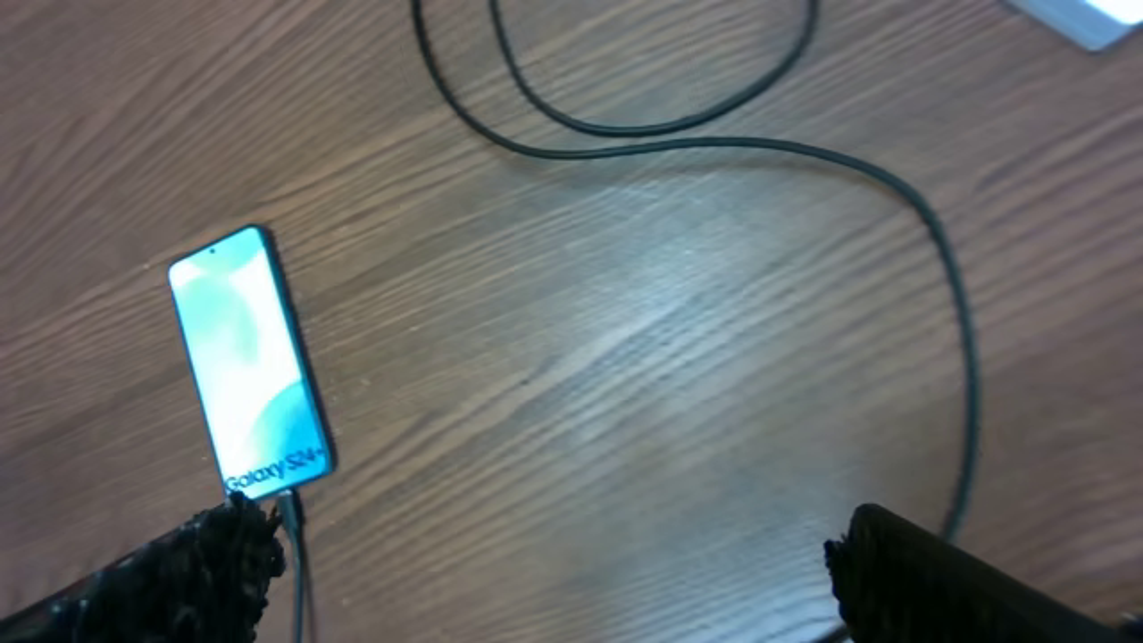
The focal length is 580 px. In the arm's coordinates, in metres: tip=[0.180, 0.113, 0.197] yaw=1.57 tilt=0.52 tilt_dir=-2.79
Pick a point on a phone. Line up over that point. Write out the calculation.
Phone: pixel (227, 284)
Going straight down, the gripper lands at: (647, 408)
Error right in the image ≈ -0.253 m
Error up in the image ≈ 0.070 m
Image right, in the arm's axes = (cos(yaw), sin(yaw)) = (cos(1.57), sin(1.57)) = (0.001, 1.000)
Image up, in the arm's axes = (-sin(yaw), cos(yaw)) = (-1.000, 0.001)
Move = error right · image right + error up · image up = -0.253 · (0.001, 1.000) + 0.070 · (-1.000, 0.001) = (-0.070, -0.253) m
New position = tip + move = (0.180, 0.113) + (-0.070, -0.253) = (0.110, -0.140) m
Length of the move = √((-0.070)² + (-0.253)²) = 0.263 m
Lined up before the move (within 0.02 m)? 0.263 ≥ 0.02, so no
